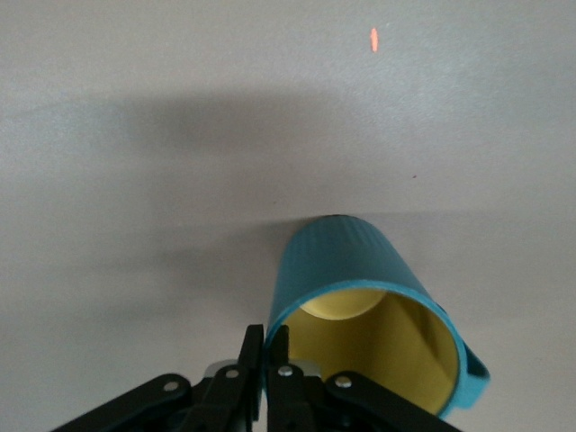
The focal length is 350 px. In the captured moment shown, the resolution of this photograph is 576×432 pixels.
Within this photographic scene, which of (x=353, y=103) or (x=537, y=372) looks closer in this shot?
(x=353, y=103)

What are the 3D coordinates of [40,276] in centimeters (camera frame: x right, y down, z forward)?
(-17.0, 4.0, 23.4)

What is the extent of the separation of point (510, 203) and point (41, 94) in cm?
28.1

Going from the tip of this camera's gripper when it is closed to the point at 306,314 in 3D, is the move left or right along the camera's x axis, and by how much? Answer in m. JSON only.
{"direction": "right", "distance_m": 0.022}

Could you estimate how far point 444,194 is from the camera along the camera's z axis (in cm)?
20.6

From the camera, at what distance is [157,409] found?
0.327ft

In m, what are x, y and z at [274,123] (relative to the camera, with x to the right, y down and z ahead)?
(-0.009, -0.053, 0.198)

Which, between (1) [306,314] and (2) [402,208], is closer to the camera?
(2) [402,208]

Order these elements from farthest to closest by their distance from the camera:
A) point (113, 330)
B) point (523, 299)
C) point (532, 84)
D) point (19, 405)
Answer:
point (19, 405)
point (113, 330)
point (523, 299)
point (532, 84)

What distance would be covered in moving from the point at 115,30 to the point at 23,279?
175 millimetres

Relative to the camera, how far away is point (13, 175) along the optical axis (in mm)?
213

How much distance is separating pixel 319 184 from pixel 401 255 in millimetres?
69

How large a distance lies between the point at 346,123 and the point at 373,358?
0.441 ft

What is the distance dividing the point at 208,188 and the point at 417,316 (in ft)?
0.454

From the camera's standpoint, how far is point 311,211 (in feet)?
0.697

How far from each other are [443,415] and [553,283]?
13.6 centimetres

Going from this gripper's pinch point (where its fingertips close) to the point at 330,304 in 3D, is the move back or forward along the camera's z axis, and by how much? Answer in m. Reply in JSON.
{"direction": "forward", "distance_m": 0.067}

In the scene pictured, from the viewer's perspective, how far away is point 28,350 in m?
0.254

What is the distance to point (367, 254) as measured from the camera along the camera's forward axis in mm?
157

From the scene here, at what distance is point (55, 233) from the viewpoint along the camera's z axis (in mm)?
224

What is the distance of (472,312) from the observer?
9.03 inches

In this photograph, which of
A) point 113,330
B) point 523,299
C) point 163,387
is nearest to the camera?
point 163,387

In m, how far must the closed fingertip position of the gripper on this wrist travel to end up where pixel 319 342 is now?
0.060

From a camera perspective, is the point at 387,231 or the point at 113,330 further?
the point at 113,330

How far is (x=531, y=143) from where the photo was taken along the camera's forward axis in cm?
19.5

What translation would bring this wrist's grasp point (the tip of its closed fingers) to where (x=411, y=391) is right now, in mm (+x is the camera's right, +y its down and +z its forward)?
(69, 23, 1)

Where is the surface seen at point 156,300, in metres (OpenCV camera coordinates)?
(-0.091, 0.056, 0.236)
